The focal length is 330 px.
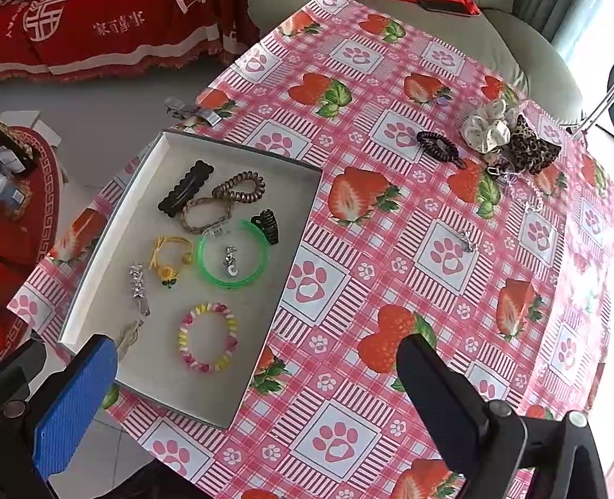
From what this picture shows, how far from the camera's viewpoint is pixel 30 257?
1.668 ft

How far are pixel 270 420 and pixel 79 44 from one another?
1369 mm

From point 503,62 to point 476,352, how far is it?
0.740 meters

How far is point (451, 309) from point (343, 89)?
33.3 cm

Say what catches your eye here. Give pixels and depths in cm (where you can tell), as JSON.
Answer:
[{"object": "pastel bead bracelet", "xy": [209, 336]}, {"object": "leopard scrunchie", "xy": [528, 148], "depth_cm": 40.3}, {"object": "cream scrunchie", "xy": [487, 128], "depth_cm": 40.5}, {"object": "black hair tie", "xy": [438, 145]}, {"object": "green bangle", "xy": [233, 254]}, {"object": "shallow white tray", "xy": [102, 285], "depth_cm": 32.8}]

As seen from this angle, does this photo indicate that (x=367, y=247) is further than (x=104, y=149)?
No

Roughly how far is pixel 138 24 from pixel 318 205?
1.006 m

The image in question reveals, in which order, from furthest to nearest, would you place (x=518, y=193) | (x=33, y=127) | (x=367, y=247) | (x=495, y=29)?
(x=33, y=127) → (x=495, y=29) → (x=518, y=193) → (x=367, y=247)

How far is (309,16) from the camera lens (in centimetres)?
49.4

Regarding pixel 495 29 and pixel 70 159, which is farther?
pixel 70 159

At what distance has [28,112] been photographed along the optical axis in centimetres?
83.8

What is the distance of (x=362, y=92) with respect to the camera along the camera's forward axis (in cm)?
44.9

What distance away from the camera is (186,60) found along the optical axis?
0.975 metres

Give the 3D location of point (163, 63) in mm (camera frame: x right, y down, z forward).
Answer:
(-496, -683, 983)

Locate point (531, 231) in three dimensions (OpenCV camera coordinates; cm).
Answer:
(32.7, -2.3, 39.8)

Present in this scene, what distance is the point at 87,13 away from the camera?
0.756 m

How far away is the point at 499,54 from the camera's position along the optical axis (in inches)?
25.89

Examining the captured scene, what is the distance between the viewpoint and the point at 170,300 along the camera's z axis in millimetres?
328
